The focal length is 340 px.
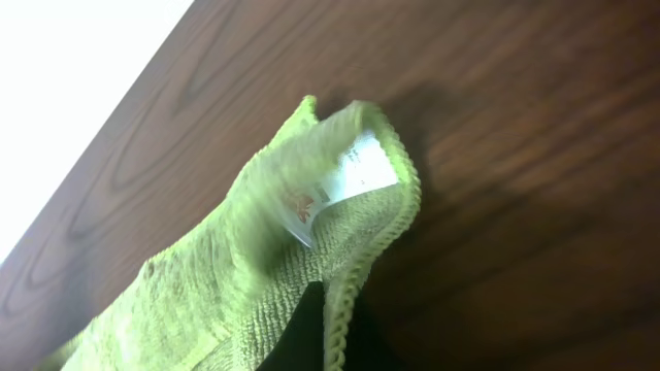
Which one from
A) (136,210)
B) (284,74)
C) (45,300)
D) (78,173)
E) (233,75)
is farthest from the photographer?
(78,173)

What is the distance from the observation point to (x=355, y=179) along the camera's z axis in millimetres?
109

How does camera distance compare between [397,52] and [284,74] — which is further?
[284,74]

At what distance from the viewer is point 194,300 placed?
0.145 metres

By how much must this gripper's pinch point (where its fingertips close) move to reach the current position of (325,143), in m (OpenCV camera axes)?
(0.000, -0.048, 0.018)

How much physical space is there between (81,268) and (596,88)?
1.109ft

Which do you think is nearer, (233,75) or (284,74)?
(284,74)

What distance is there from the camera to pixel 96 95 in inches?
13.38

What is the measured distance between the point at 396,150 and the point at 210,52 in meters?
0.175

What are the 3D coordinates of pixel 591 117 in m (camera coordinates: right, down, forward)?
(0.059, -0.015, 0.073)

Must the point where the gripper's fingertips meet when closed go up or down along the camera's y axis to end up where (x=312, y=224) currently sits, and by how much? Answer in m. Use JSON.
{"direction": "up", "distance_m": 0.021}

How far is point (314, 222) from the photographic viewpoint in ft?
0.386

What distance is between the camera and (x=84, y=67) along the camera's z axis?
317mm

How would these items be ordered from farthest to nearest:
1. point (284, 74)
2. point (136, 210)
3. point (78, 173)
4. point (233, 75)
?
point (78, 173), point (136, 210), point (233, 75), point (284, 74)

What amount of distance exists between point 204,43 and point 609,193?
24.1 cm

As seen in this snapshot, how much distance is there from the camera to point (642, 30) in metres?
0.072

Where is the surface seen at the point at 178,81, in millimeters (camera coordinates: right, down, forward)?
(-109, -76, 246)

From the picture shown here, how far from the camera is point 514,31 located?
0.297 ft

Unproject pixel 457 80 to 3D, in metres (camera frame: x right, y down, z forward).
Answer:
(0.038, -0.030, 0.098)

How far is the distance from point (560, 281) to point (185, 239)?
155 millimetres

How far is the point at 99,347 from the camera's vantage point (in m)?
0.193

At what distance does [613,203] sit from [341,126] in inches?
2.80

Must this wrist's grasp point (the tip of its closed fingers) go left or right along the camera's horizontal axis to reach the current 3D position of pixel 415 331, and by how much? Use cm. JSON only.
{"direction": "right", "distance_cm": 2.3}

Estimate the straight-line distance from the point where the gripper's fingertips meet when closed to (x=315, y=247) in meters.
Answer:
0.024

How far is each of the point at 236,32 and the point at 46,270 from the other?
32.5 centimetres

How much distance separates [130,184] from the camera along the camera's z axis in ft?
0.827

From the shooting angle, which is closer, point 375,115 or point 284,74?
point 375,115
